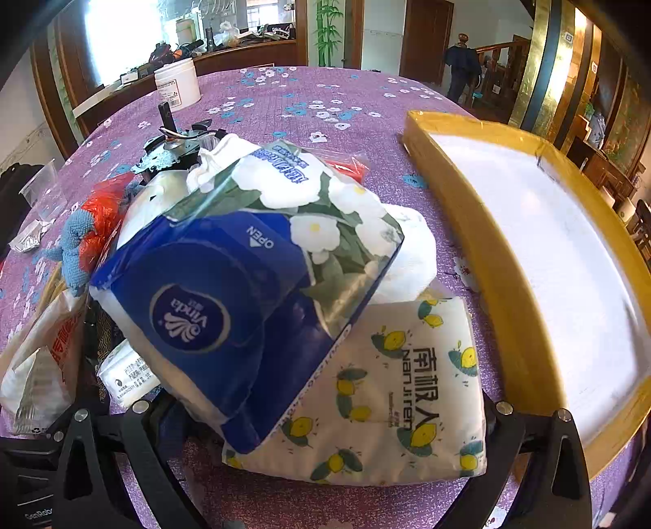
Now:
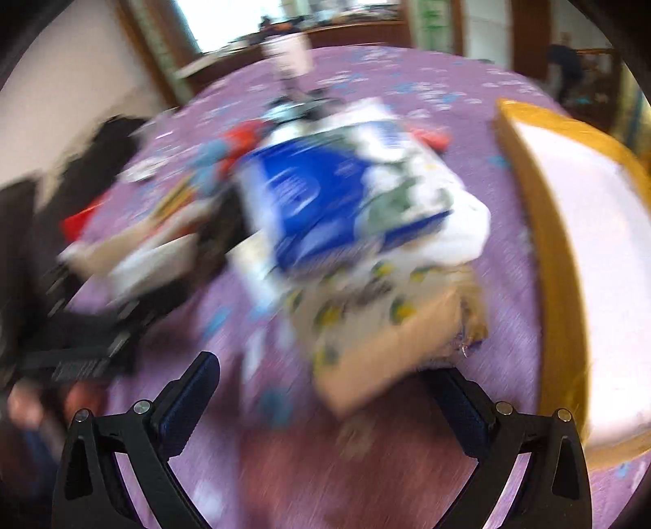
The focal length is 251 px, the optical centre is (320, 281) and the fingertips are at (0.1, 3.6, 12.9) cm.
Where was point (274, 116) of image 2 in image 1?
[148, 165]
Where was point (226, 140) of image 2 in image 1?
[90, 211]
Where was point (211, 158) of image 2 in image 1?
[75, 237]
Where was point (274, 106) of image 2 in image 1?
[150, 151]
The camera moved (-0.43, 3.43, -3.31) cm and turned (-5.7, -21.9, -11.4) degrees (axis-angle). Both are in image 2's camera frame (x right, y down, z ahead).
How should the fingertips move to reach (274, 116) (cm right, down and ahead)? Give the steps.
Same point in image 1: (148, 165)
Lens distortion: too large to triangulate
Estimated depth ≈ 18.0 cm
Right of the camera ≈ -4.0 cm
Down from the camera ≈ -14.2 cm
From the fingertips = (right, down, depth) - fingertips = (-4.0, -14.2, 18.0) - (0.1, 3.6, 12.9) = (-4.1, -17.8, 5.1) cm
Would closing now pinch that exact spot? no
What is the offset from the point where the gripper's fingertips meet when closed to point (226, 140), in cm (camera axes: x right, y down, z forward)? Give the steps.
Same point in image 1: (90, 211)
Lens distortion: large, but it mostly cancels out here
Without the rotation = (90, 211) rotated by (5.7, 21.9, 11.4) degrees = (236, 173)
Parallax in y = 173 - 140 = 33 px
Pixels from centre = 173 - 281 = -108 px
Depth = (focal length × move down - pixels from centre × move ahead) / parallax = (251 × 3.43 - (-108) × (-3.31)) / 33 = (860.93 - 357.48) / 33 = 503.45 / 33 = 15.3 cm
Right of the camera ≈ -7.0 cm
Down from the camera ≈ -10.3 cm
From the fingertips = (right, down, depth) - fingertips = (-7.0, -10.3, 15.3) - (0.1, 3.6, 12.9) = (-7.1, -13.9, 2.4) cm
Would closing now pinch that exact spot? no
